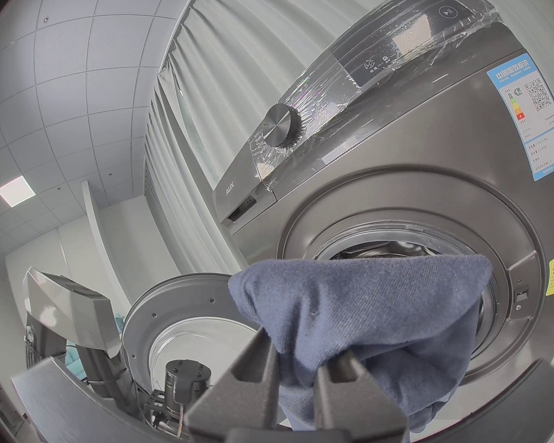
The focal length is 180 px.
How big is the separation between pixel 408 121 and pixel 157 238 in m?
4.669

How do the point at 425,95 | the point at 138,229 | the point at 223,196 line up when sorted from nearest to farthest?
1. the point at 425,95
2. the point at 223,196
3. the point at 138,229

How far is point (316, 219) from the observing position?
10.49 inches

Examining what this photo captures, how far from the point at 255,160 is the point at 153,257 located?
436.8 centimetres

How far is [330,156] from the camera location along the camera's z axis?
0.202 metres

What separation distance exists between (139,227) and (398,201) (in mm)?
4808

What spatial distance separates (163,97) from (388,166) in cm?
226.6

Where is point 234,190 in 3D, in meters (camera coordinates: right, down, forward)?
(-0.086, -0.064, 0.355)

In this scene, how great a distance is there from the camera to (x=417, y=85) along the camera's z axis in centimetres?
10.9

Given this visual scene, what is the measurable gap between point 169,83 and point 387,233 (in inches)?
90.47

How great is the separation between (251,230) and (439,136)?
347 millimetres

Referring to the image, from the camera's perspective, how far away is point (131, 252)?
10.886ft

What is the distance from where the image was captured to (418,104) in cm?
11.7

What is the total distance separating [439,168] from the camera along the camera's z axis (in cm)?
12.8

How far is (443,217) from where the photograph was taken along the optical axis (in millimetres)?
144

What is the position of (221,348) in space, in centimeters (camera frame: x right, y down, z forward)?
(-11.2, 24.6, 29.5)

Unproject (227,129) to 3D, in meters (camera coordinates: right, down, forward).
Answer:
(-0.344, -0.619, 1.108)

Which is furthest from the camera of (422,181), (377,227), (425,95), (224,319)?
(224,319)

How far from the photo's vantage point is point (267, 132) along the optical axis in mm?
235

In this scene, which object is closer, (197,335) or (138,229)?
(197,335)

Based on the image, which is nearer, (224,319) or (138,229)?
(224,319)

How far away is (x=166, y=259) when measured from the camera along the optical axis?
3.676 m

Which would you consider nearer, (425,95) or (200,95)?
(425,95)
